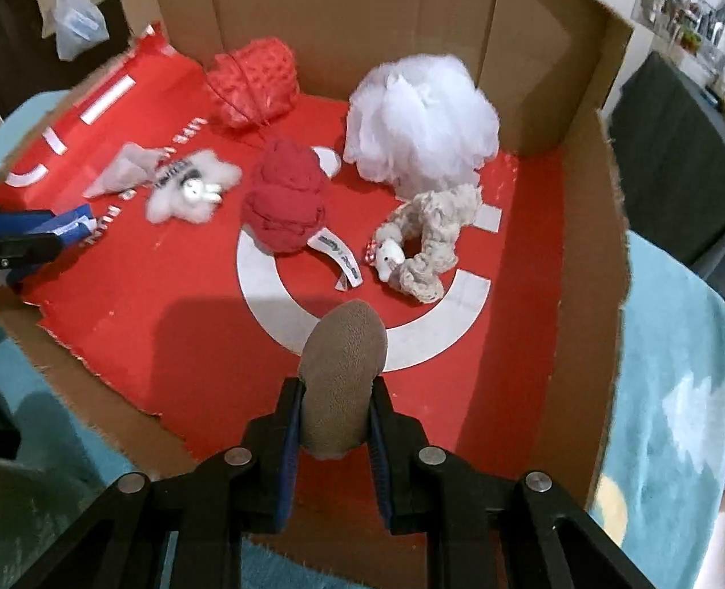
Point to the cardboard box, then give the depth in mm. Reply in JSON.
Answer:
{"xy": [589, 174], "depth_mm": 142}

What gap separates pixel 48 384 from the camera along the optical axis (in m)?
0.100

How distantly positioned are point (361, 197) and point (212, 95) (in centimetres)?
12.4

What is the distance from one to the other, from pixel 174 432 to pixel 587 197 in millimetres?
216

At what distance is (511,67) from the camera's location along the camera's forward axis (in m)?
0.174

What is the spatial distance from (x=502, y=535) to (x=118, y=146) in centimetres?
31.7

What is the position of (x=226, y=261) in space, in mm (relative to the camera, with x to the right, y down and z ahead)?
(-71, -18, 175)

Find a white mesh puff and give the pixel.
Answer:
[421, 117]

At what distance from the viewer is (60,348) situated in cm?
12.9

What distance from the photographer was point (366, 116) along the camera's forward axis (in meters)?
0.172

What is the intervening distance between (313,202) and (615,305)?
0.137 m

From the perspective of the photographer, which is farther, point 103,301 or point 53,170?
point 53,170

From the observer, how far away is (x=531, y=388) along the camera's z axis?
130 mm

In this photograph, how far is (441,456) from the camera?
0.251 feet

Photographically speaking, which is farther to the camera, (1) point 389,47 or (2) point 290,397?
(1) point 389,47

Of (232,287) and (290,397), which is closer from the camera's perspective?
(290,397)

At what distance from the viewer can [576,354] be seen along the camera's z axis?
110 mm

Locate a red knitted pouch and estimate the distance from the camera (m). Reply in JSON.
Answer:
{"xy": [253, 80], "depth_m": 0.196}

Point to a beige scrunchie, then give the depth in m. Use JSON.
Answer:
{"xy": [424, 242], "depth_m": 0.151}

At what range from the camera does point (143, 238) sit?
181mm

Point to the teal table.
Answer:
(676, 346)

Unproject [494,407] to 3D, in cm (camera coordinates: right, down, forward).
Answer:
(5.8, 4.8, 14.0)
